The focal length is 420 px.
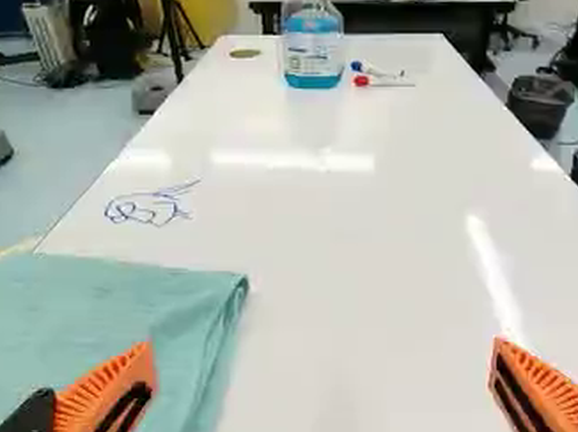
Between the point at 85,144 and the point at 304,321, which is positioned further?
the point at 85,144

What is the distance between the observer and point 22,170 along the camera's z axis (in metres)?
2.305

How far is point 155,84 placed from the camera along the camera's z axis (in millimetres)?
2853

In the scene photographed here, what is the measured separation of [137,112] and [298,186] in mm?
2703

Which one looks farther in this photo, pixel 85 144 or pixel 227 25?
pixel 227 25

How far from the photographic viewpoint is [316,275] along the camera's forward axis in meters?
0.361

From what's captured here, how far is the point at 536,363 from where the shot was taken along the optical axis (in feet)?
0.467

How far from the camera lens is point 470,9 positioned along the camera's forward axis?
2.135 m

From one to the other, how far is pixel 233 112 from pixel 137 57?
3259mm

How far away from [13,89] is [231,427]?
158.02 inches

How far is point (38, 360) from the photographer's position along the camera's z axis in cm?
28.4

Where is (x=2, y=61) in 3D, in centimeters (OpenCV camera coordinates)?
(-255.3, -137.1, 410.6)

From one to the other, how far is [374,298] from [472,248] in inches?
4.81

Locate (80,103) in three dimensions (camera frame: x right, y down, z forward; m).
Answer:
(-1.436, -0.767, 3.133)

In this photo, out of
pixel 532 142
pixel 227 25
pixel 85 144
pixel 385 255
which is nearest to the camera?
pixel 385 255

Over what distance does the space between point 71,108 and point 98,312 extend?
124.26 inches

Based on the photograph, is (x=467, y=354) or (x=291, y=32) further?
(x=291, y=32)

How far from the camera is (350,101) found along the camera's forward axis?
0.745 metres

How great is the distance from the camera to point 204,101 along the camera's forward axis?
0.749 metres

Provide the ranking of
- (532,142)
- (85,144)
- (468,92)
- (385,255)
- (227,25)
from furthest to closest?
(227,25) → (85,144) → (468,92) → (532,142) → (385,255)

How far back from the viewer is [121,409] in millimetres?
151

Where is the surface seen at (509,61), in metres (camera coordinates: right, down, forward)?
(1.812, -1.264, 3.477)

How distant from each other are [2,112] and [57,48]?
686mm
